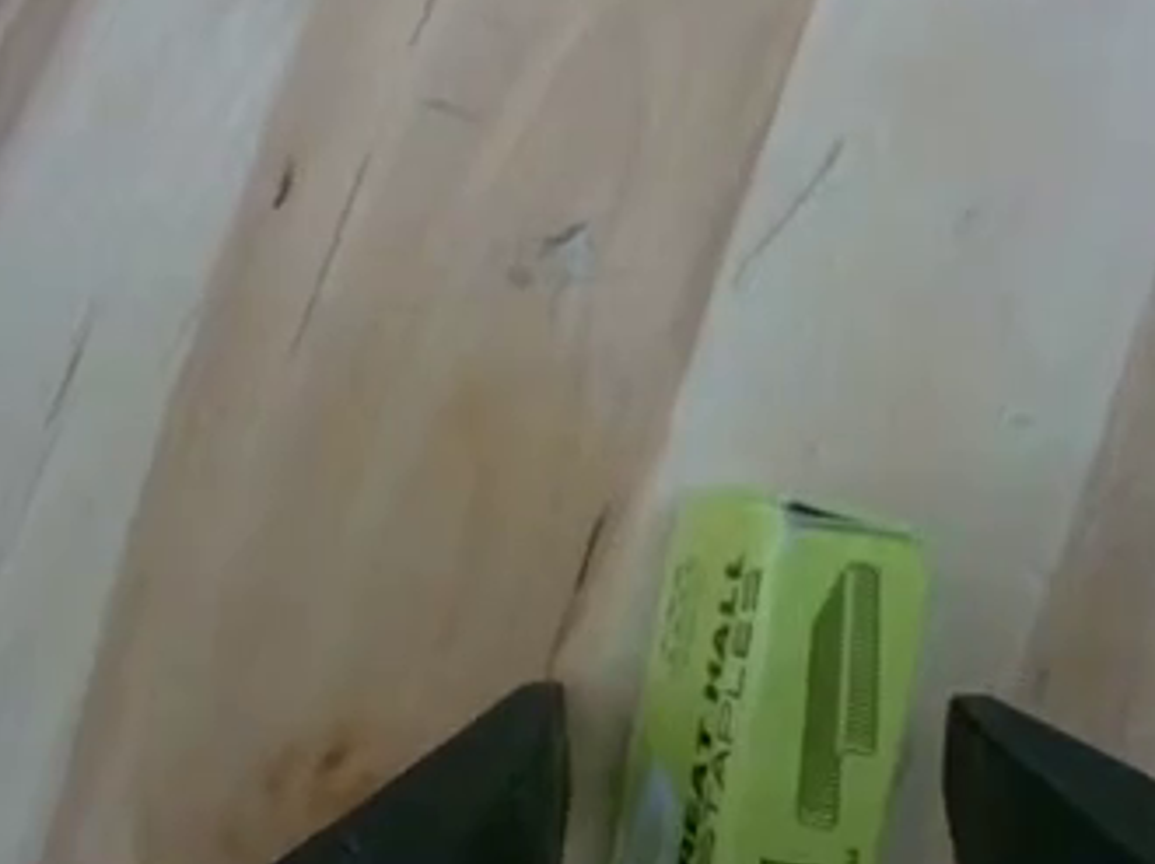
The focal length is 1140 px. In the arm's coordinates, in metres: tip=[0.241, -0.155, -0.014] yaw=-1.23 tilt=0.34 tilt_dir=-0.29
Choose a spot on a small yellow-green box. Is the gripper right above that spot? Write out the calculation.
Small yellow-green box: at (771, 830)
Where the gripper would land: (759, 742)
Gap right in the picture ≈ -0.006 m
Gap up in the picture ≈ 0.000 m
Picture right, in the arm's axes = (cos(yaw), sin(yaw)) = (cos(-1.23), sin(-1.23)) = (0.334, -0.942)
Picture up, in the arm's axes = (-sin(yaw), cos(yaw)) = (0.942, 0.334)
Move = gap right * picture right + gap up * picture up = -0.006 * (0.334, -0.942) + 0.000 * (0.942, 0.334) = (-0.002, 0.006) m
Goal = tip + move = (0.241, -0.155) + (-0.002, 0.006) = (0.239, -0.149) m
Distance to move = sqrt((-0.002)^2 + 0.006^2) = 0.006 m
Lined up (within 0.02 m)? 0.006 < 0.02, so yes
